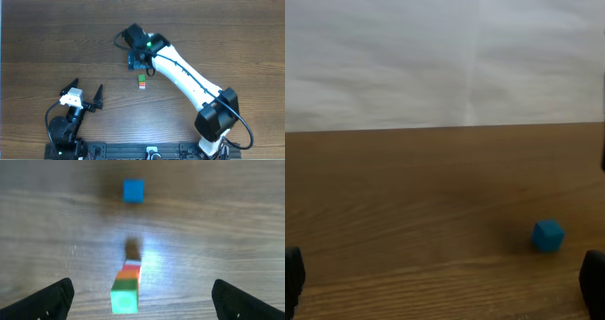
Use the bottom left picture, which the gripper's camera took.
The TCP reaches the green cube at (125, 298) after a tool-frame translation of 0.018 m to the left, 0.052 m down and 0.034 m forward.
Along the camera's viewing axis, the blue cube at (133, 190) is 0.199 m out.
Lining up the fingers on the blue cube at (133, 190) means moving them 0.015 m to the left and 0.041 m up.
